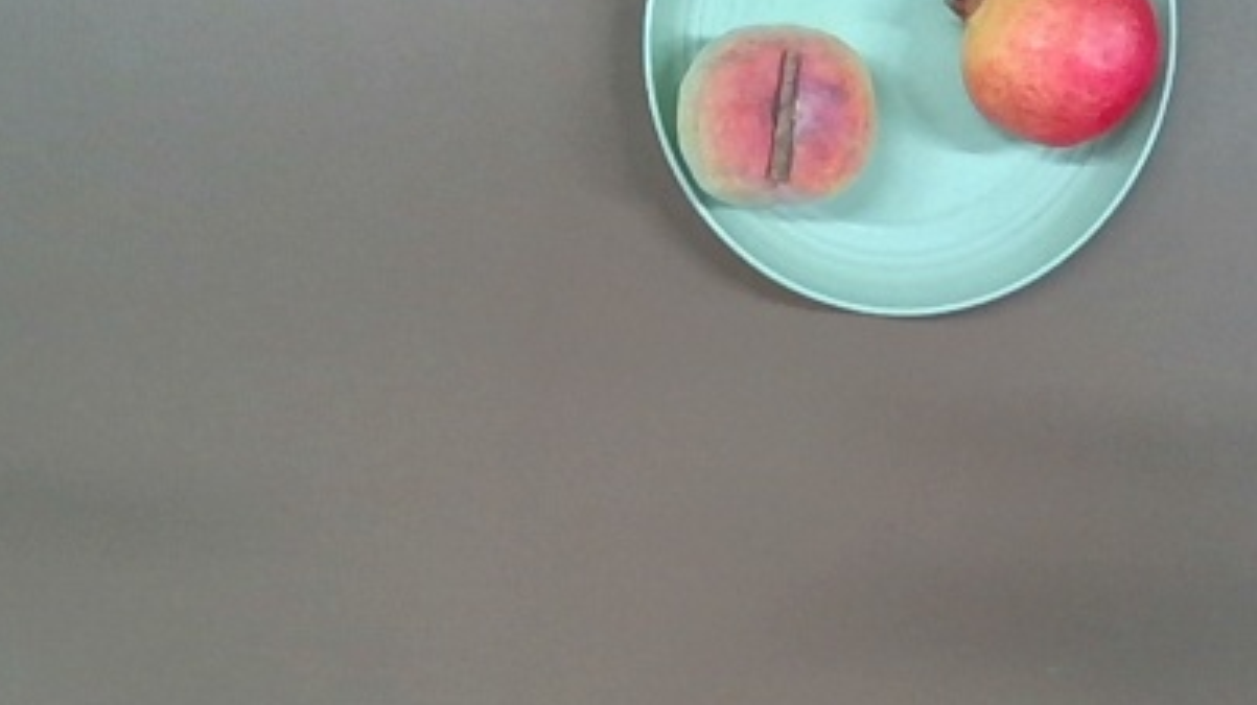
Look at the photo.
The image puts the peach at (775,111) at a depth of 44 cm.
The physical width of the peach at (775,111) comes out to 7 cm.
